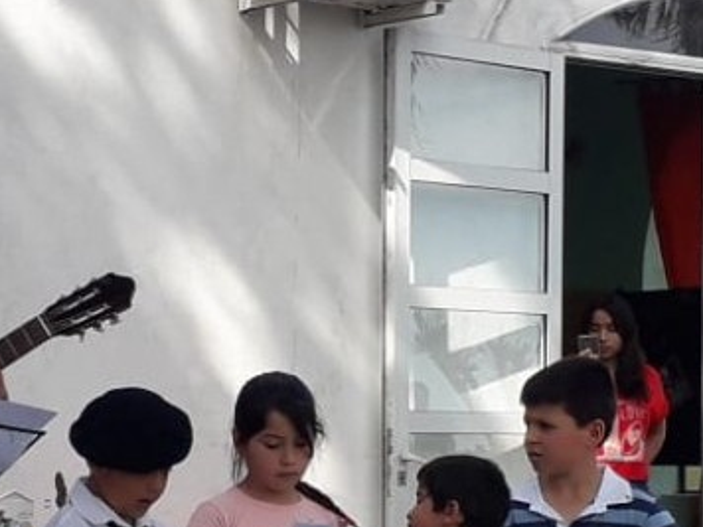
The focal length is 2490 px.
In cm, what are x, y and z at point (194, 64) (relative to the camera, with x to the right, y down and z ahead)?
(-52, -67, 829)

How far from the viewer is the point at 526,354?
932 centimetres

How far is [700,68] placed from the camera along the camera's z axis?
393 inches

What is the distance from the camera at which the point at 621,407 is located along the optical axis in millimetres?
9604

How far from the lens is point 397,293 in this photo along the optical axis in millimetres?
8826

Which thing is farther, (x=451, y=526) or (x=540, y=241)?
(x=540, y=241)

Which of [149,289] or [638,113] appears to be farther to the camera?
[638,113]

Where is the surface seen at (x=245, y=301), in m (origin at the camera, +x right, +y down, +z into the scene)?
(-0.36, 0.13, 8.42)

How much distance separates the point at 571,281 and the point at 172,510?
4.31 metres

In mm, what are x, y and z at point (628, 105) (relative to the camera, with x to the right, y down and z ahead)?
(1306, -745, 11810)

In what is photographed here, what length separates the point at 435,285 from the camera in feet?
29.6

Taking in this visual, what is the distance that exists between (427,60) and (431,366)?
1.10 m

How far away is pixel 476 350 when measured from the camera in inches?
361

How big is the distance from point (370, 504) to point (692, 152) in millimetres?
2553

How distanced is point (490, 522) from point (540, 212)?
376 centimetres

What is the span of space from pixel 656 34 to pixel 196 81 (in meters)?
2.38

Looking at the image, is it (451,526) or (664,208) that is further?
(664,208)

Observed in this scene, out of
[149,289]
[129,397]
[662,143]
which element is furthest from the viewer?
[662,143]

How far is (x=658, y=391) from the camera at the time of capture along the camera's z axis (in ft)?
32.1

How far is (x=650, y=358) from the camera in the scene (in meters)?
10.8

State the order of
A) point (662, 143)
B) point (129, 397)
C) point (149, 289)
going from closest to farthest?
1. point (129, 397)
2. point (149, 289)
3. point (662, 143)

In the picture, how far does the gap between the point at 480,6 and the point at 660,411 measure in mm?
1773

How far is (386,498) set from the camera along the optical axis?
8.79 m
